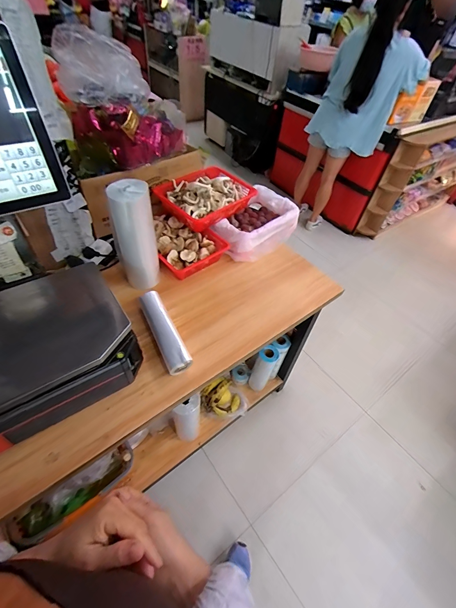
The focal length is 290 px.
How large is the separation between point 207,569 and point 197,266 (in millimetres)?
719

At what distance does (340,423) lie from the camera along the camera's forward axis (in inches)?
56.19

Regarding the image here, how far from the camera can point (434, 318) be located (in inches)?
83.86

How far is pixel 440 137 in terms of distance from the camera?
85.06 inches

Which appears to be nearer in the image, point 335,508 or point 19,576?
point 19,576

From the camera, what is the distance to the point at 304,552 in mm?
1170

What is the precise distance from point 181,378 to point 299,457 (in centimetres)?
95.1

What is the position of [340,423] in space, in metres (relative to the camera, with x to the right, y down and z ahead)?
(0.554, 0.584, 1.428)

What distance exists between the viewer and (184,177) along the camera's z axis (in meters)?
1.029

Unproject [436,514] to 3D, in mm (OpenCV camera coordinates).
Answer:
(896, 903, 1251)

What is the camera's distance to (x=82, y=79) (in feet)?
2.582

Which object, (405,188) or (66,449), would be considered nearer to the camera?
(66,449)

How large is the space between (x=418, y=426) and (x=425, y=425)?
4.6 cm

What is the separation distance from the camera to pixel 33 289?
730 millimetres

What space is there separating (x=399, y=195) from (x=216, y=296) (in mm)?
2100

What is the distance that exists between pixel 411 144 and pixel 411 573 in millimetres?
2398

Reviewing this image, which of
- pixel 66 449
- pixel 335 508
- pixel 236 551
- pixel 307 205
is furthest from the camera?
pixel 307 205

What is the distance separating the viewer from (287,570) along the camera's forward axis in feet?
3.728

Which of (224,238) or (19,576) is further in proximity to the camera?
(224,238)

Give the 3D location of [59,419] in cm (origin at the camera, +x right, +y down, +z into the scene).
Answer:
(-35.4, 24.2, 61.2)

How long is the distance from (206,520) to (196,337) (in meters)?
0.934

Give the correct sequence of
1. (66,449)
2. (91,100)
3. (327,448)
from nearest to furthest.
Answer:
(66,449) → (91,100) → (327,448)

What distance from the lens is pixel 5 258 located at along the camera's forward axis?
71.5 centimetres
